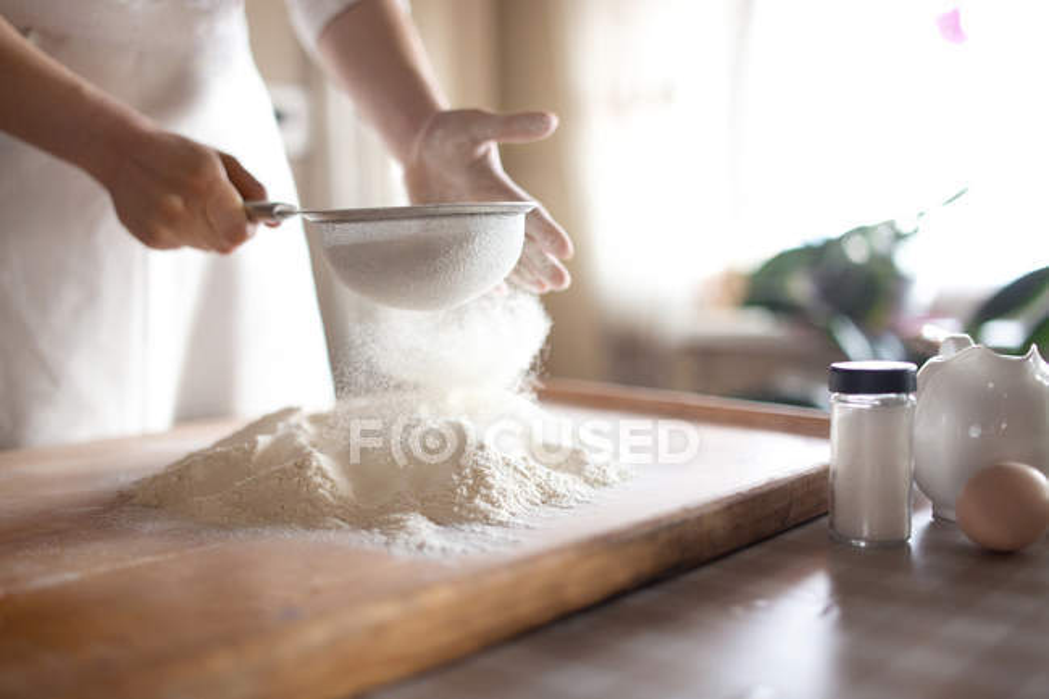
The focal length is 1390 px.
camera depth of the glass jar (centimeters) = 75.5
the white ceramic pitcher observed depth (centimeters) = 77.7
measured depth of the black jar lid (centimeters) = 74.2
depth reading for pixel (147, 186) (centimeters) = 85.9
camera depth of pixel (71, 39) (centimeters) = 102.0
